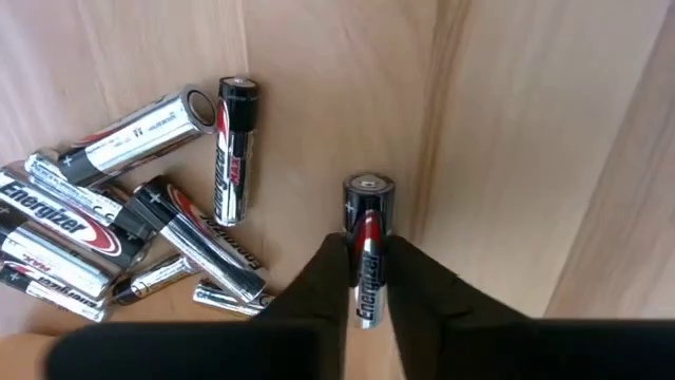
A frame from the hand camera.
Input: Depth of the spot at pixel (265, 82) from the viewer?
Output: 3.4 inches
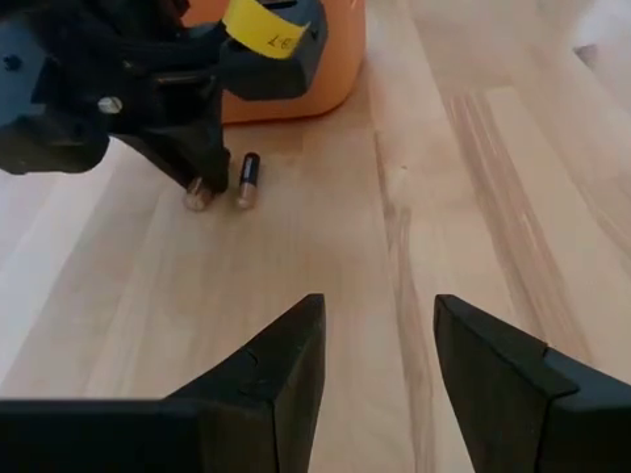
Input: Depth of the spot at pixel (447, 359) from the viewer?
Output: 3.7 inches
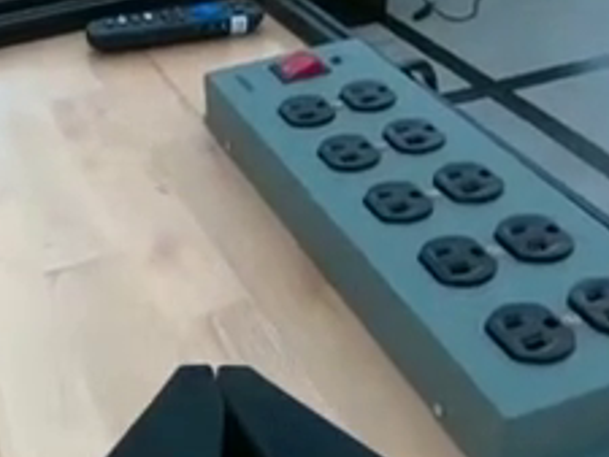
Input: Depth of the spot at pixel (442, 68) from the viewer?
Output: 95.3 inches
